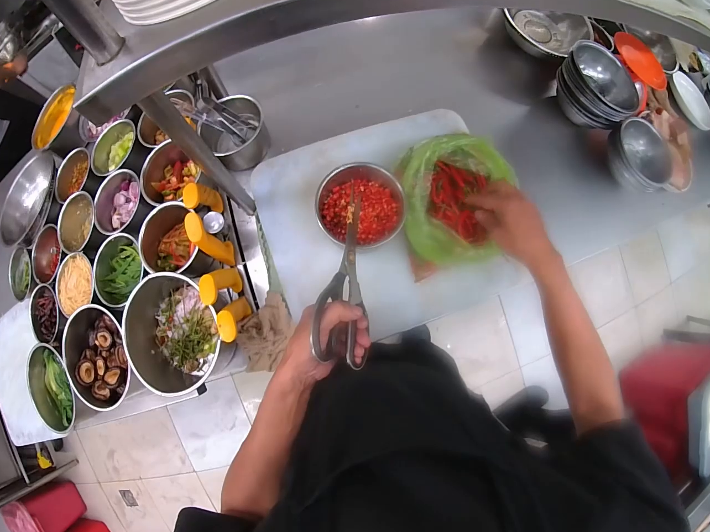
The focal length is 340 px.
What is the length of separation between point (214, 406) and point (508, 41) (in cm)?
173.5

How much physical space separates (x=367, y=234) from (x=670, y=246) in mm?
2019

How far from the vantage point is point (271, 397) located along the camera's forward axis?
0.369 metres

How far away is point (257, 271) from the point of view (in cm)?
55.9

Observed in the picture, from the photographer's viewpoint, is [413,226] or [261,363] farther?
[261,363]

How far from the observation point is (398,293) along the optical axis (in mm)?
539

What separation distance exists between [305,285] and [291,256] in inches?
2.01

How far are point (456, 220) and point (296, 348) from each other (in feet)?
0.955

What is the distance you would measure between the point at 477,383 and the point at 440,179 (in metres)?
1.121

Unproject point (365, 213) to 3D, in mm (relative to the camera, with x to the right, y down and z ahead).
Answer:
(15, -77, 499)

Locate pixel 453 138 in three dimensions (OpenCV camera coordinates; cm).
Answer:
(13.9, -18.6, 45.1)

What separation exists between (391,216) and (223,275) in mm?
262

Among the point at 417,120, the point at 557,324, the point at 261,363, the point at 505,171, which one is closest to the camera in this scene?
the point at 557,324

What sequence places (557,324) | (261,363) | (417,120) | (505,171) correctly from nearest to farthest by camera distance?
1. (557,324)
2. (505,171)
3. (261,363)
4. (417,120)

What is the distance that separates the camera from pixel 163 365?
51.0 cm

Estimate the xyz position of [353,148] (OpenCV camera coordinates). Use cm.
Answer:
(-0.5, -20.3, 56.1)

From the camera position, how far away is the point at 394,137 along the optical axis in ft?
1.867

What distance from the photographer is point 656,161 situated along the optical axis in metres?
0.494

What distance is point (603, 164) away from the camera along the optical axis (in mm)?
597

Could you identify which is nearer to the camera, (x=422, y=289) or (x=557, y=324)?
(x=557, y=324)

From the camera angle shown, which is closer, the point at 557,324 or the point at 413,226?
the point at 557,324

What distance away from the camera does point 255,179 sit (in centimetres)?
55.4

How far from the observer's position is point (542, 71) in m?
0.681
